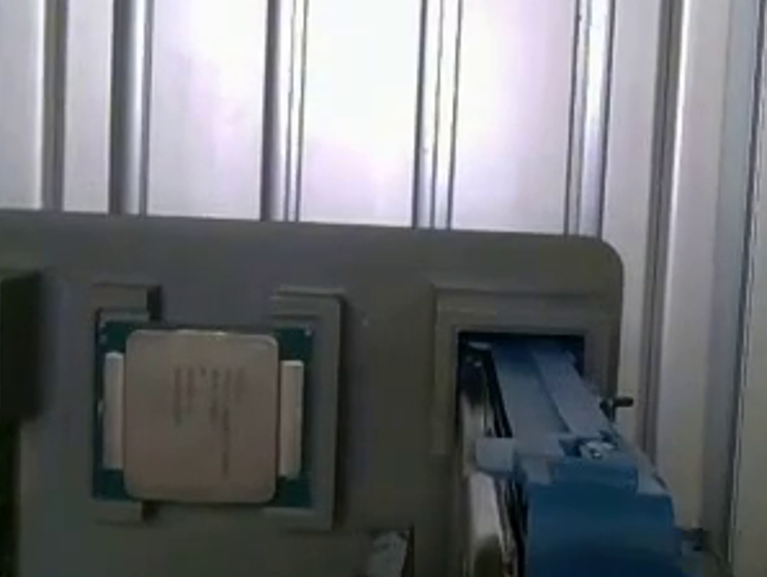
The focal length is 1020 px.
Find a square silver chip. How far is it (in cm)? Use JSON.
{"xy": [202, 390], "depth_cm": 24.1}
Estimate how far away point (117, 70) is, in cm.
25.7
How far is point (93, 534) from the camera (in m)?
0.26
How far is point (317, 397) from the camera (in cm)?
24.5
